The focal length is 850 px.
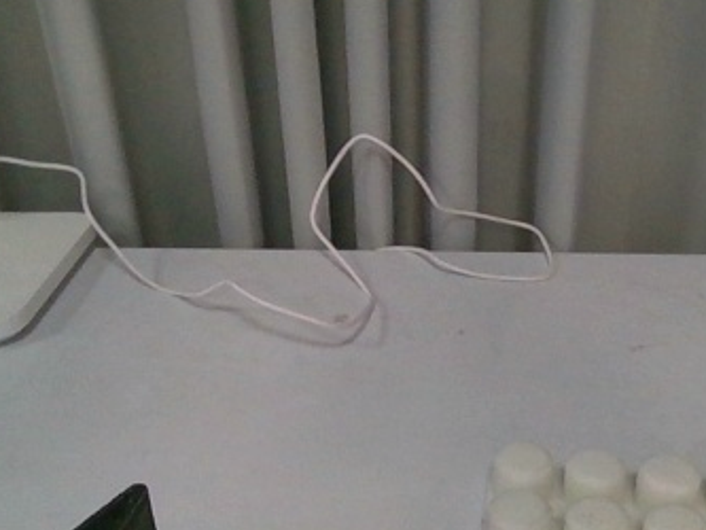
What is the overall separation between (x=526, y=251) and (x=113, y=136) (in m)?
0.309

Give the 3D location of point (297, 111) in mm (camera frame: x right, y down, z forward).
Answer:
(-37, -104, 585)

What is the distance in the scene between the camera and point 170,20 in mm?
599

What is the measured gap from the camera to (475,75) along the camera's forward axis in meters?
0.567

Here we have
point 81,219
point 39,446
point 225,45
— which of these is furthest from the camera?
point 81,219

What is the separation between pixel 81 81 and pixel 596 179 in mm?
366

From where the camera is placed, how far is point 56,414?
449 mm

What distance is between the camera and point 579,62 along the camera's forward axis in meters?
0.551

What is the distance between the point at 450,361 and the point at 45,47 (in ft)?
1.205

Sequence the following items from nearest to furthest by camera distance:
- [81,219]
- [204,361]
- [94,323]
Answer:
1. [204,361]
2. [94,323]
3. [81,219]

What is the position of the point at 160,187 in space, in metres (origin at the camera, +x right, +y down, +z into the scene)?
(-0.146, -0.058, 0.661)

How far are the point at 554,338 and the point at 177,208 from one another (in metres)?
0.321

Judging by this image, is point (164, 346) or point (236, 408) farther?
point (164, 346)

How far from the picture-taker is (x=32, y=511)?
0.383 metres

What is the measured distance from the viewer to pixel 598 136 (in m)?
0.594

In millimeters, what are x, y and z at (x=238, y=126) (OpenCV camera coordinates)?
(-79, -97, 608)

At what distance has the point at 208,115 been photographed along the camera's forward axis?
0.606 meters

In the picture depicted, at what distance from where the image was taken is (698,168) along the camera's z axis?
0.610 meters

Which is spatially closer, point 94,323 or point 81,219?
point 94,323

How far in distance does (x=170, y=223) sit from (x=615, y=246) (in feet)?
1.134

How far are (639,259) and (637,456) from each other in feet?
0.700

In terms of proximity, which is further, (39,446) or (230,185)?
(230,185)

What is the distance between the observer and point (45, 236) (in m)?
0.604
